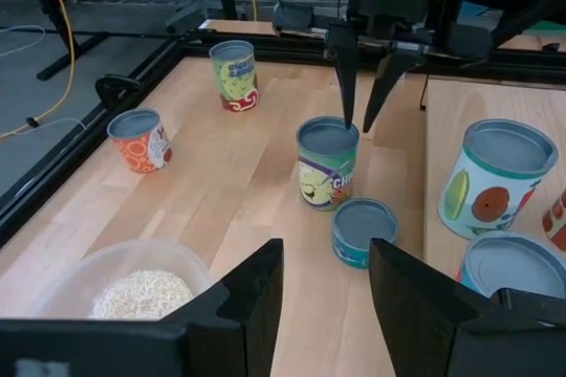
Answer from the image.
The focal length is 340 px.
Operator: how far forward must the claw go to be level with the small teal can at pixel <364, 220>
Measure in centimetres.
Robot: Roughly 21.5 centimetres.
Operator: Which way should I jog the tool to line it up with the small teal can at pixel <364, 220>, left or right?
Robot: My answer: right.
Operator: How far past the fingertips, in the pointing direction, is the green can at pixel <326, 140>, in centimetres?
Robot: That'd be 24.8 centimetres.
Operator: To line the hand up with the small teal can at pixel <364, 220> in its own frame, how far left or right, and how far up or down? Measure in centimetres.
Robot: To center the small teal can at pixel <364, 220> on the tool axis, the gripper moves 6.0 centimetres to the right and 8.9 centimetres down.
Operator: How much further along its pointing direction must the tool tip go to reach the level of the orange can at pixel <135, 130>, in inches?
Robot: The orange can at pixel <135, 130> is 13.1 inches ahead.
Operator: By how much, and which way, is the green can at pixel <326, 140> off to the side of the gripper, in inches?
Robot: 0.9 inches to the right or so.
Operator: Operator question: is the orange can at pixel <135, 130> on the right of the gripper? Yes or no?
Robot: No
